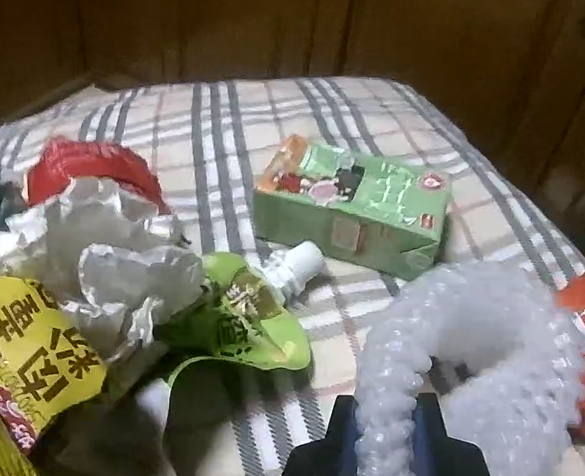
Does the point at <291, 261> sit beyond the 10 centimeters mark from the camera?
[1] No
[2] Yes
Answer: [2] Yes
